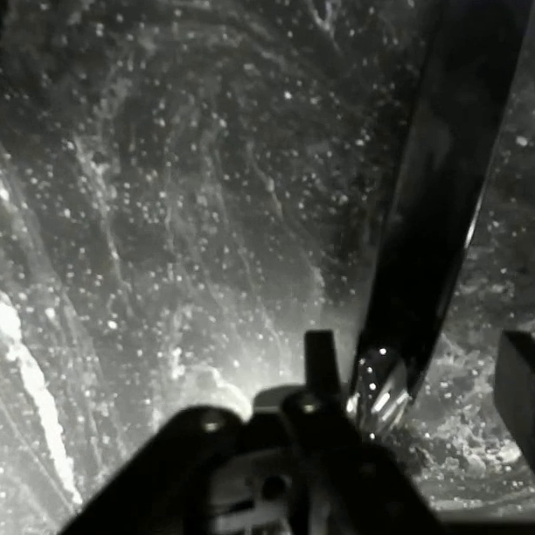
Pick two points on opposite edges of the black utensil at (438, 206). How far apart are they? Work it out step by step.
Real size ≈ 2.1 cm
Edges: (393, 195), (474, 216)
Size in the image = √((474 - 393)² + (216 - 195)²) = 84 px
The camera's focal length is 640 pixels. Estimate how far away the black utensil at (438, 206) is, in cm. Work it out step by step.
Distance = focal length × real size / size in the image = 640 × 2.1 / 84 = 16.0 cm
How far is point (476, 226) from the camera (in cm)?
16.7
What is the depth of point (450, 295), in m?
0.172
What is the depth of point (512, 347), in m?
0.154
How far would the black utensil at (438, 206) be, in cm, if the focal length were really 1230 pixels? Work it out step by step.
Distance = focal length × real size / size in the image = 1230 × 2.1 / 84 = 30.8 cm
